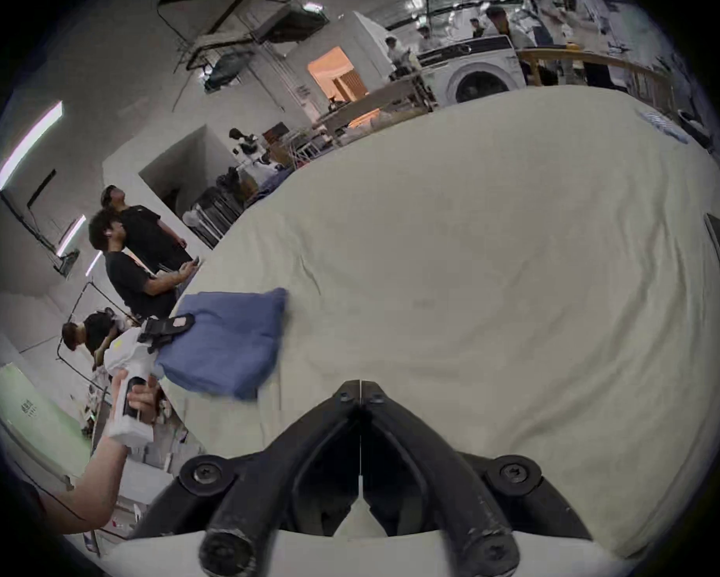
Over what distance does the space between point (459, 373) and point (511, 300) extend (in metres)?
0.079

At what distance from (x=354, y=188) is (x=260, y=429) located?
18.96 inches

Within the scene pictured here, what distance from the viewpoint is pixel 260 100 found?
407.2 cm

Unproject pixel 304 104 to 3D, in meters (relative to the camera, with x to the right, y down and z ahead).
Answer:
(-1.458, -4.849, 4.437)

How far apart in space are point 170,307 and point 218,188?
4.237 meters

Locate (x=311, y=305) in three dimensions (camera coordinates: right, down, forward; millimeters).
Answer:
(-66, 24, 298)

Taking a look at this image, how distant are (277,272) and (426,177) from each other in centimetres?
32.6

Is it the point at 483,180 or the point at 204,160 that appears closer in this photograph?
the point at 483,180

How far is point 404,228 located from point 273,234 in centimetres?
39.1

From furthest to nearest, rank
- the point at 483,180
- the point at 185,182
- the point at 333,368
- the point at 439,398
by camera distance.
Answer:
1. the point at 185,182
2. the point at 483,180
3. the point at 333,368
4. the point at 439,398

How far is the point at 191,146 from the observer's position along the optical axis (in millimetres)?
3466

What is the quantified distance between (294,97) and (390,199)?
6.319 meters

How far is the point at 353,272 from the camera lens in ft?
0.962

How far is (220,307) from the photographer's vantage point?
0.294 meters

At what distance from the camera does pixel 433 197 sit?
30.6 centimetres

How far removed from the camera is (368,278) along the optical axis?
27.2cm

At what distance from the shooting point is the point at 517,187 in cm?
23.1

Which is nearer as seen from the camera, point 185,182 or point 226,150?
point 226,150

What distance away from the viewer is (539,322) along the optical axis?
14.4 centimetres

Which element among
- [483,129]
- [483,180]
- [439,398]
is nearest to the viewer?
[439,398]

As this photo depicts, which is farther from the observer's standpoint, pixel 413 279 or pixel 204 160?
pixel 204 160

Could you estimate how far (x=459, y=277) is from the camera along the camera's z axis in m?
0.210

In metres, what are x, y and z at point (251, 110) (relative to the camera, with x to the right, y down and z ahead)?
(-2.720, -4.451, 3.947)
